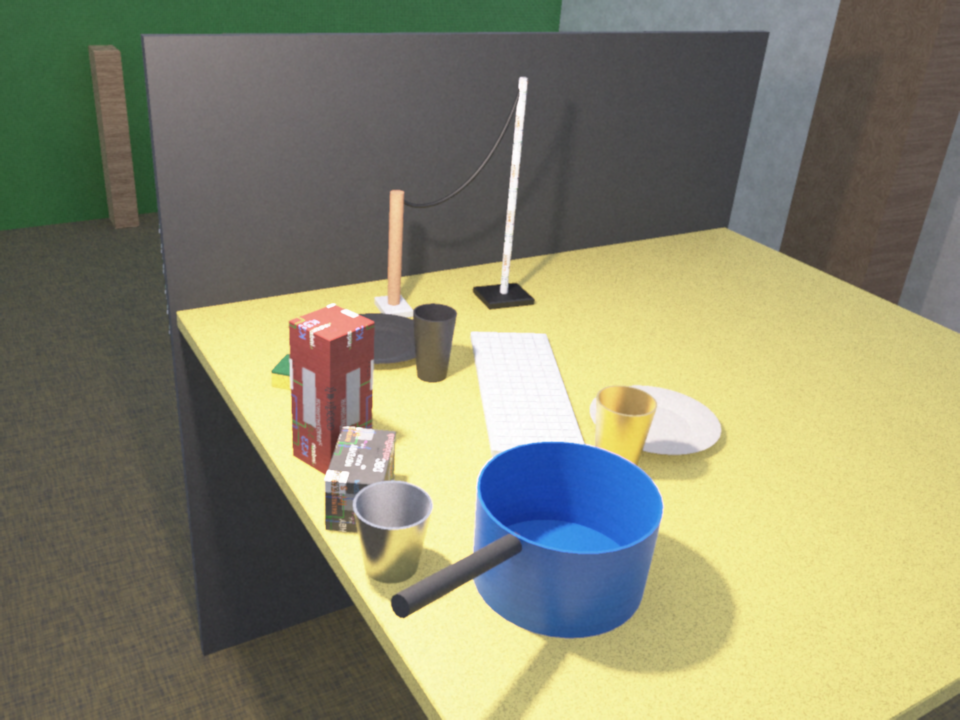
Give me the range from the camera to the box @ (329, 380).
[A] 20 feet
[B] 4 feet
[C] 6 feet
[D] 11 feet
[B] 4 feet
What's the distance to the cup @ (433, 340) from the camera position?
[A] 3 feet
[B] 4 feet
[B] 4 feet
I need to know which is nearer the camera, pixel (559, 372) or the pot @ (558, 515).
[A] pixel (559, 372)
[B] the pot @ (558, 515)
[B] the pot @ (558, 515)
